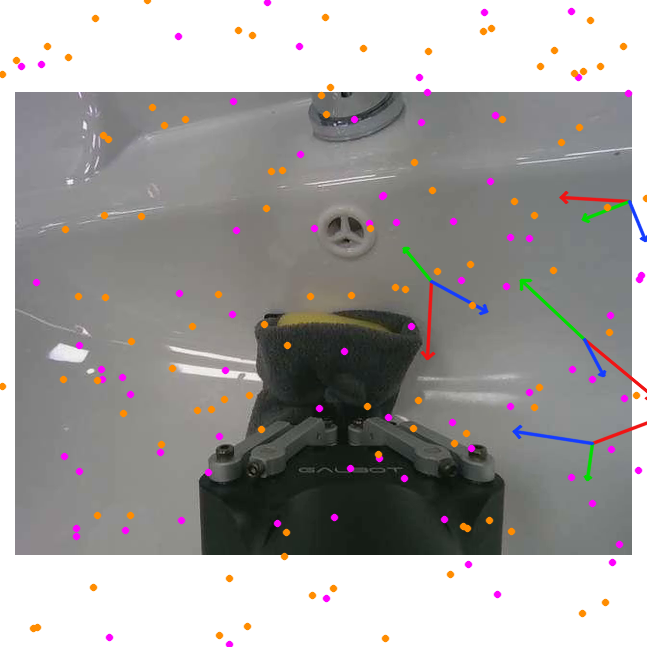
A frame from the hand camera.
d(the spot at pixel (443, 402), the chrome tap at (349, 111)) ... 15.9 cm.
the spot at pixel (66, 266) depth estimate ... 23.8 cm.
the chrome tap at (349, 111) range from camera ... 17.9 cm.
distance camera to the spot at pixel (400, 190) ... 16.2 cm.
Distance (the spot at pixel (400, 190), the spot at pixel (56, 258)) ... 21.5 cm.
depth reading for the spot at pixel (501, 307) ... 18.0 cm.
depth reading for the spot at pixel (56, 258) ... 23.5 cm.
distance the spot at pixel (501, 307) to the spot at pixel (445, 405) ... 6.3 cm.
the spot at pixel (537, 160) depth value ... 14.4 cm.
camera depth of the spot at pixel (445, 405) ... 20.9 cm.
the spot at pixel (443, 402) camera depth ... 21.0 cm.
